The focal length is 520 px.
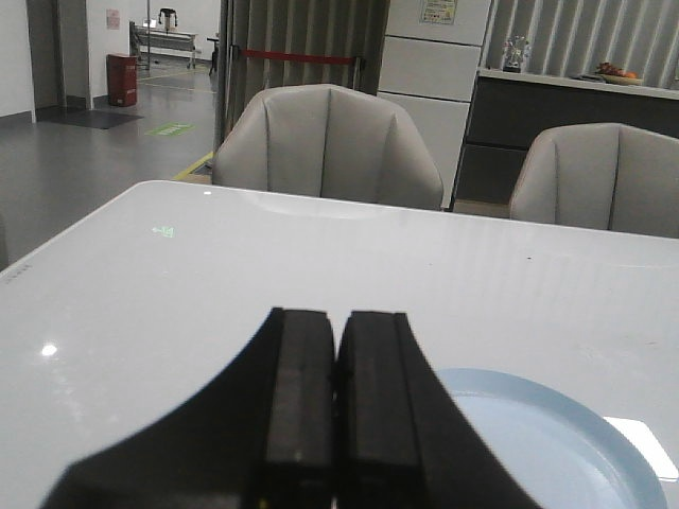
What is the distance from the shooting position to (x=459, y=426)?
7.9cm

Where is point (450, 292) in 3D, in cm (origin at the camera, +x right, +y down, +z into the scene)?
(13.1, 7.3, 62.3)

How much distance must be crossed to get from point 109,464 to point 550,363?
1.627 ft

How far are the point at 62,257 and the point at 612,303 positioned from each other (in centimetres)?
65.5

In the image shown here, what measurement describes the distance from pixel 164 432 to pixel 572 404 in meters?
0.42

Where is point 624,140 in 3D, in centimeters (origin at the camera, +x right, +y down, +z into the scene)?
(59.2, -18.9, 109.5)

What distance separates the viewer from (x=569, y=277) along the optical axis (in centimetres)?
70.6

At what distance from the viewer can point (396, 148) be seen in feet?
3.76

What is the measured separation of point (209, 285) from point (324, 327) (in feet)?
1.59

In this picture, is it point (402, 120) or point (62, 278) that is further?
point (402, 120)

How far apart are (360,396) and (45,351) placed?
1.411ft

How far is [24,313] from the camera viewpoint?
482mm

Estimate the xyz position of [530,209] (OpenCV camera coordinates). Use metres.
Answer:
(0.373, -0.042, 1.023)

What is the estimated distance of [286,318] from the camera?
110 mm

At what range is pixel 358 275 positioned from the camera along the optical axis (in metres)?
0.64

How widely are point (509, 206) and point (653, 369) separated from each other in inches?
21.63

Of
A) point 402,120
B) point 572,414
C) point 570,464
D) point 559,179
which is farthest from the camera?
point 402,120

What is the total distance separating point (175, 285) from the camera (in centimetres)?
56.2

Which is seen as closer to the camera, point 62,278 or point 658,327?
point 62,278

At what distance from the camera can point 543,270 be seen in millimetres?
721

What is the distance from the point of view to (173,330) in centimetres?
47.9

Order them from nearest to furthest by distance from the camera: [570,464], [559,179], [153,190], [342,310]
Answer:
[570,464] < [342,310] < [153,190] < [559,179]
